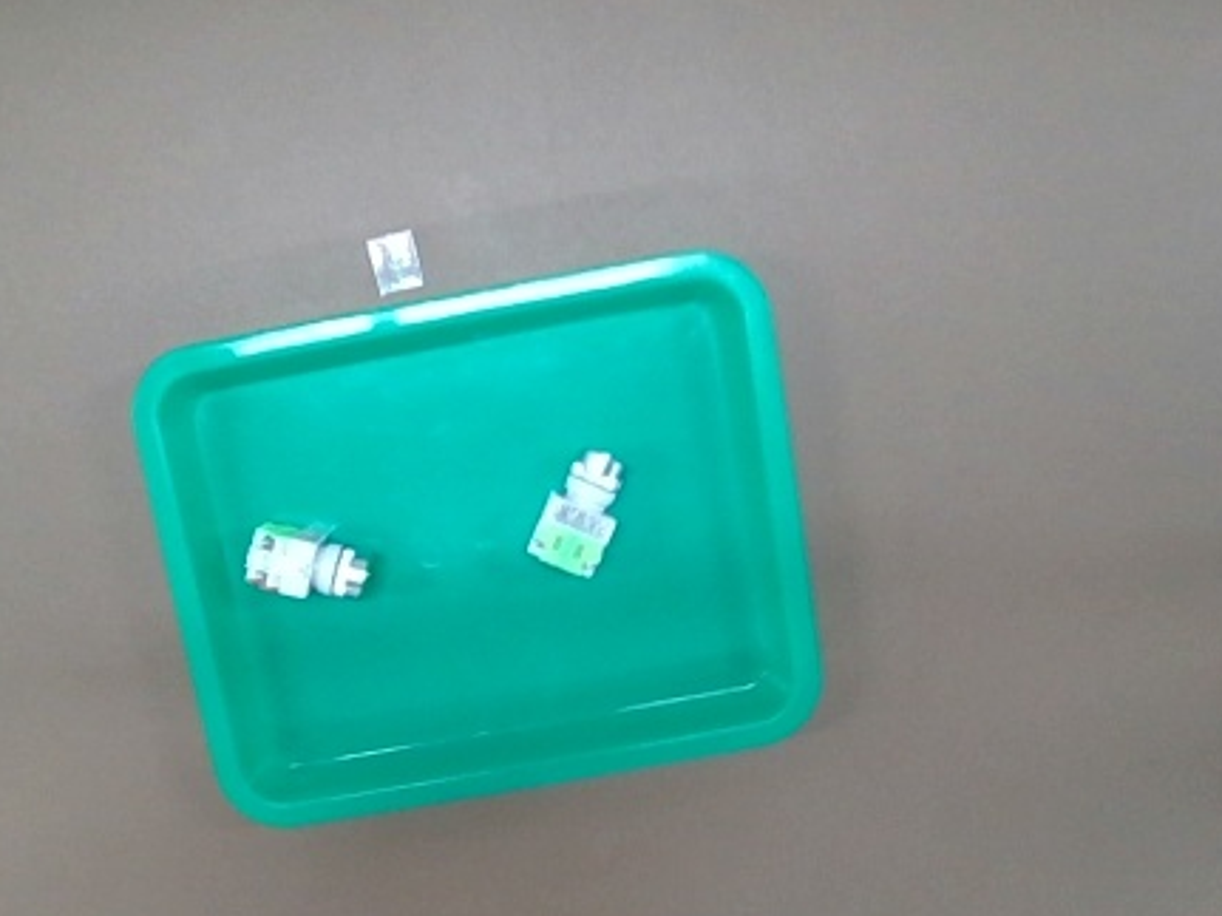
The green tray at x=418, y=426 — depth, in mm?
About 597 mm.
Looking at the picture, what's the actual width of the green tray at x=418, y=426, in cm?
About 32.9 cm.
